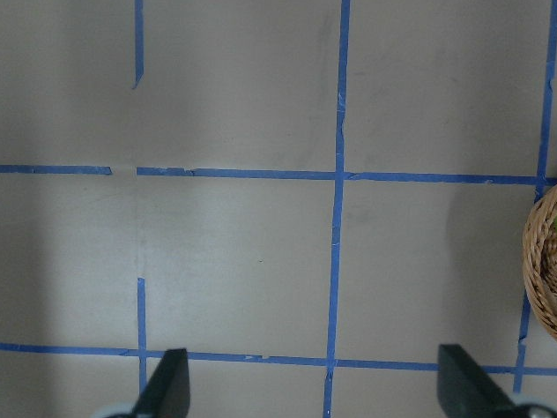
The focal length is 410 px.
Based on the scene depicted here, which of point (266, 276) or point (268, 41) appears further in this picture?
point (266, 276)

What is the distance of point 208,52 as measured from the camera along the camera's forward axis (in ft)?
1.580

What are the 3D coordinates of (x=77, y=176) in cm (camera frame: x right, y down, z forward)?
(-25.1, -4.0, 51.2)

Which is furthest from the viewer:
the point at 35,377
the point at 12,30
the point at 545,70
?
the point at 35,377

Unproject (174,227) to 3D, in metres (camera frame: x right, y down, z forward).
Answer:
(-0.130, 0.024, 0.513)

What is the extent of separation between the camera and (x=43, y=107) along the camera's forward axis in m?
0.502

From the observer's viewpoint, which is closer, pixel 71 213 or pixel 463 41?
pixel 463 41

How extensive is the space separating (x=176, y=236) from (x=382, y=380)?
32.1cm

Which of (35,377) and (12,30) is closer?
(12,30)

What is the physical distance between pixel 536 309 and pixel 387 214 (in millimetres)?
186

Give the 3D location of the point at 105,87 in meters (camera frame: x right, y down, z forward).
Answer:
(-0.210, -0.147, 0.494)

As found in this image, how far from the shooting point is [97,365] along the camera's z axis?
54.4cm

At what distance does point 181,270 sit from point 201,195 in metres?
0.100

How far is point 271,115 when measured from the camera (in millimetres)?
487

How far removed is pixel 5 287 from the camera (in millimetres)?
537

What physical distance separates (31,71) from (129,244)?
24.2 cm

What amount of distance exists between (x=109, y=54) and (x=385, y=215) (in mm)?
385

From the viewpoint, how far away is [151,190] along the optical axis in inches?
20.01

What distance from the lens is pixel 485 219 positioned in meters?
0.489

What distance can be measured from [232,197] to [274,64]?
166 mm

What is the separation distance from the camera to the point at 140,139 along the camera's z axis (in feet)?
1.642

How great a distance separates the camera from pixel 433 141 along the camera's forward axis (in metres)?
0.480

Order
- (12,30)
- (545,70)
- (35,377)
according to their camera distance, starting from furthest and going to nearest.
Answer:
1. (35,377)
2. (12,30)
3. (545,70)
